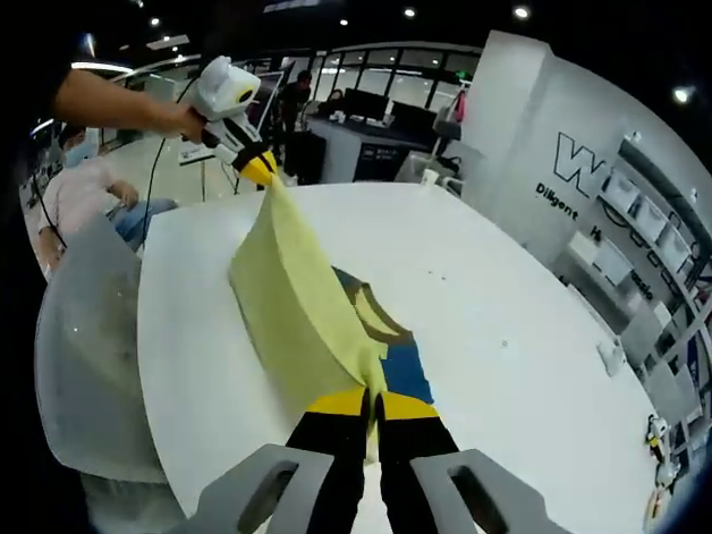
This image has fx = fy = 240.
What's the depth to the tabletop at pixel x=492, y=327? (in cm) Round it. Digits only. 43
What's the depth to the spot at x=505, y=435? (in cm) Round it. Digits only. 25
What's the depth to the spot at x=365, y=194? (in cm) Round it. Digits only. 78
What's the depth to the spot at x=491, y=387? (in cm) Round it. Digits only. 32
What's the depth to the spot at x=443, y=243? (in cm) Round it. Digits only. 65
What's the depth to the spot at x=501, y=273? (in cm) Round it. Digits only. 61
